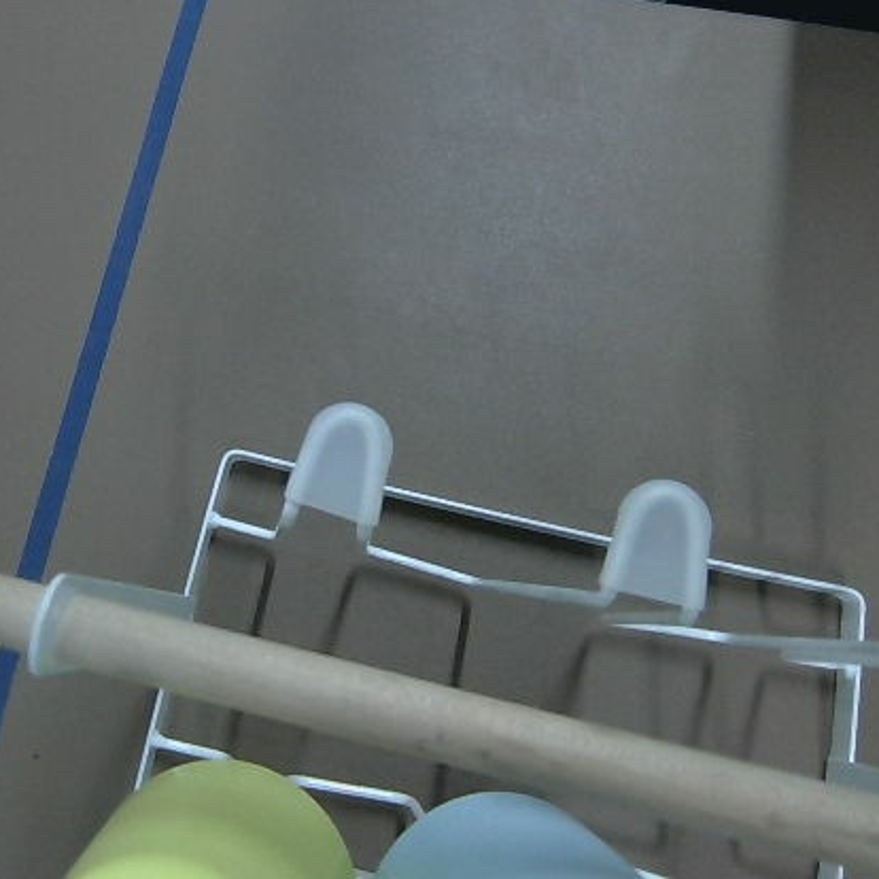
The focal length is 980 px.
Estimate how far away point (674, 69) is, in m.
0.405
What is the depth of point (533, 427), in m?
0.369
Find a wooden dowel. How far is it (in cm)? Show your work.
Location: (387, 710)
Endpoints: (508, 780), (526, 708)
Apparent size = √((526 - 508)² + (780 - 708)²) = 74 px
Actual size ≈ 1.3 cm
Depth = focal length × actual size / apparent size = 980 × 1.3 / 74 = 17.2 cm
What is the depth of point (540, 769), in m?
0.177
